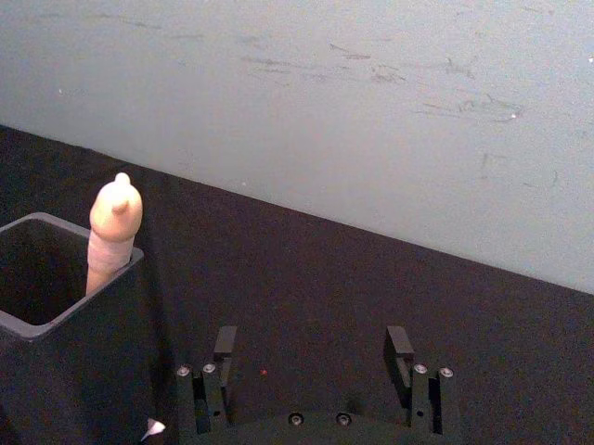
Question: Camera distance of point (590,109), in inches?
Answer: The depth is 11.7 in.

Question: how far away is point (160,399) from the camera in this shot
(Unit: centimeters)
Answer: That's 23.9 cm.

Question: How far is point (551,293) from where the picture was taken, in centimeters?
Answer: Approximately 34.9 cm.

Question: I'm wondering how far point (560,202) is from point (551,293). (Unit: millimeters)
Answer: The distance is about 88 mm.

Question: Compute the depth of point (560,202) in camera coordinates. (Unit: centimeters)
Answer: Roughly 34.0 cm.

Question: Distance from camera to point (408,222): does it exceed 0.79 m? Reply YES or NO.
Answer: NO

